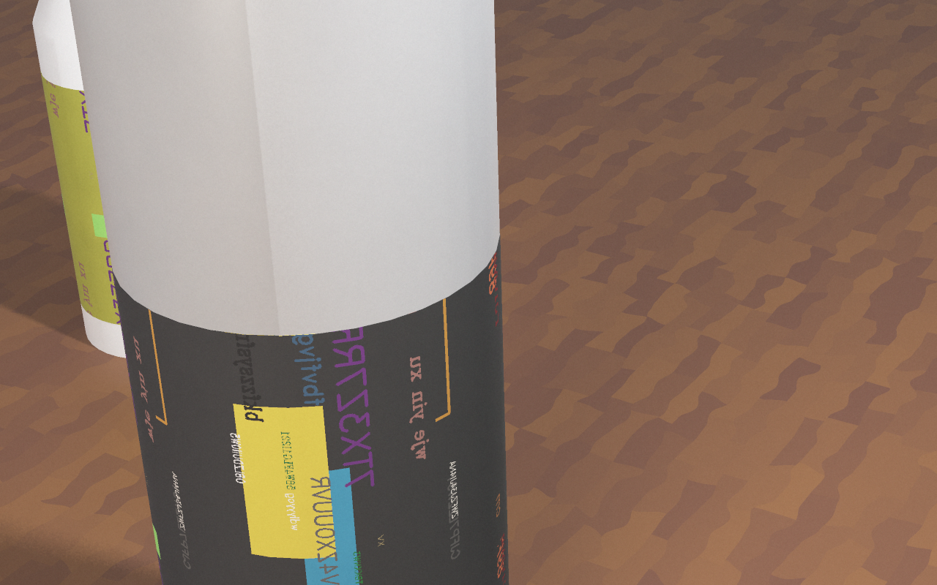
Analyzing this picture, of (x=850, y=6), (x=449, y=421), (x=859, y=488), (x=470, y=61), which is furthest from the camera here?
(x=850, y=6)

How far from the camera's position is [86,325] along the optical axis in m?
0.630

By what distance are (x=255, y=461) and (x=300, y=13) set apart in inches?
3.99

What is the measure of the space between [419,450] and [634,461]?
0.214 m

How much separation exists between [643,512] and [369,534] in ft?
0.625

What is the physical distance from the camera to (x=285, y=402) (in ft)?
1.086

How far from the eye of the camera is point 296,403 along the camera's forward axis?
0.331 metres

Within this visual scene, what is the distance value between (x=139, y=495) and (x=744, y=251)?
28.4 centimetres

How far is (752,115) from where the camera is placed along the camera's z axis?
811 mm

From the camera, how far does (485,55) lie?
0.327 meters

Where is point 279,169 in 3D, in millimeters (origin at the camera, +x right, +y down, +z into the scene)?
(-36, -24, 306)

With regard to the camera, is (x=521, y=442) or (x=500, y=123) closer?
(x=521, y=442)

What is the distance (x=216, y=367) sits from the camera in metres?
0.330

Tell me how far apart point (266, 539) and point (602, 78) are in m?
0.554

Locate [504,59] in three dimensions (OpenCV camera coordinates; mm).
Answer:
(20, -131, 893)

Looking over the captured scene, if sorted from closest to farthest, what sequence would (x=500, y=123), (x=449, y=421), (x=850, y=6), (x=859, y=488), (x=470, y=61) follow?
(x=470, y=61) < (x=449, y=421) < (x=859, y=488) < (x=500, y=123) < (x=850, y=6)

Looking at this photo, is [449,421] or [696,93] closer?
[449,421]

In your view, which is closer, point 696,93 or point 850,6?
point 696,93

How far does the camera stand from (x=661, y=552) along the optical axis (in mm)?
504

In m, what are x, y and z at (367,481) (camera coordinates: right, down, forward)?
(-0.022, 0.041, 0.344)

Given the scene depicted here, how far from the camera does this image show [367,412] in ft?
1.100

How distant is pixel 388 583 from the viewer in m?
0.359

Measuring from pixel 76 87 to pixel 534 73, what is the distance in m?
0.357
